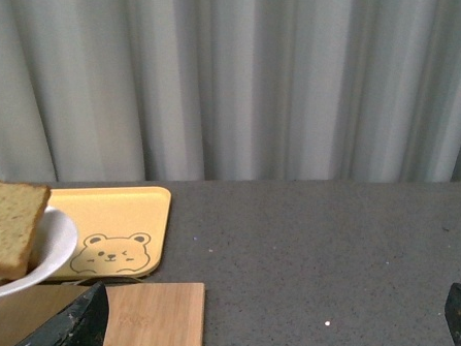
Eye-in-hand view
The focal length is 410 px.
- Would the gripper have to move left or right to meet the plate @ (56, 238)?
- Left.
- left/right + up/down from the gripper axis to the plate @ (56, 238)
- Left by 19.7 cm; down by 17.9 cm.
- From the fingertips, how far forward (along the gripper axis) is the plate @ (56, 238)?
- 27.7 cm.
